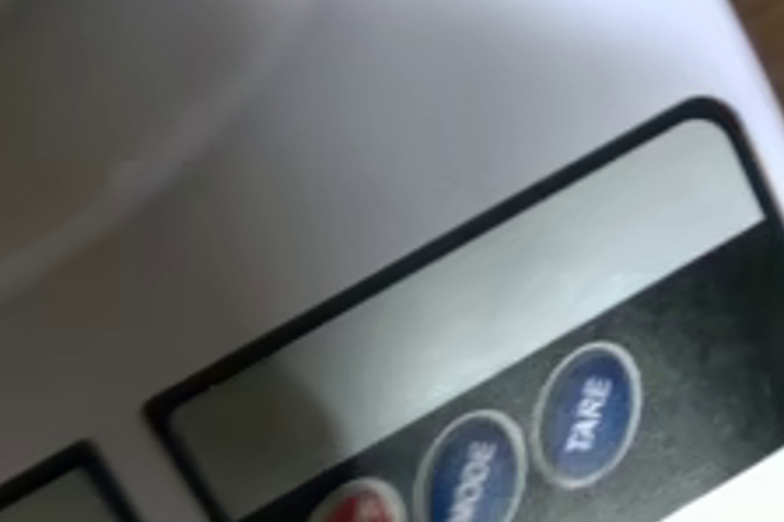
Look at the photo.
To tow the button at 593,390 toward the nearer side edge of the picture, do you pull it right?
Yes.
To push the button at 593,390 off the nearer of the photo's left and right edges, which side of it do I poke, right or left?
Left.
